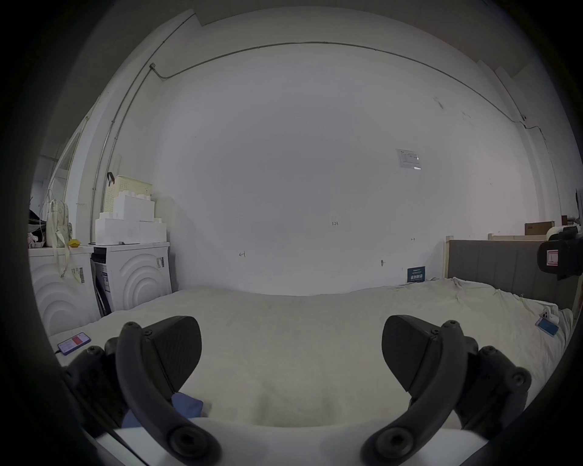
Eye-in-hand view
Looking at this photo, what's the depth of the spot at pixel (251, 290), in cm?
It's about 116.2 centimetres away.
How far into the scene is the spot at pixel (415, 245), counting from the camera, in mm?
That's 1083 millimetres.
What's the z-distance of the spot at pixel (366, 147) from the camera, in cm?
Depth: 112.3 centimetres.
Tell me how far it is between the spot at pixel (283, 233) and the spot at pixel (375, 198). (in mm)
Straight line: 692 millimetres.
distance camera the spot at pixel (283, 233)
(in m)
Looks like 1.156 metres.
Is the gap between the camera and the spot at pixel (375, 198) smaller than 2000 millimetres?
Yes.
